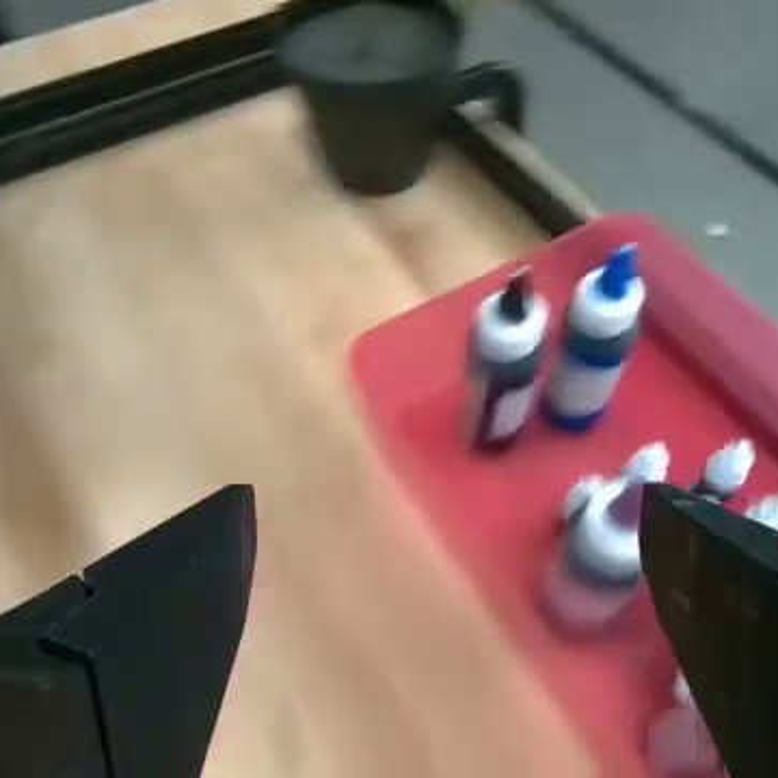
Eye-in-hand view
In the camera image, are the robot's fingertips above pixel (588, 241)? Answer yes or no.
No.
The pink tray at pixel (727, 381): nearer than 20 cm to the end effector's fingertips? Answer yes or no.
No.
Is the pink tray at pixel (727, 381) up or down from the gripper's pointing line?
Down.
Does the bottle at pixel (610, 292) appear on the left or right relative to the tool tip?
Right.
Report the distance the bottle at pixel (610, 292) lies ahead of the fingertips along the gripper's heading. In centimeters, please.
19.5 cm.
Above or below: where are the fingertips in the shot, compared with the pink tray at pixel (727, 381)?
Below.
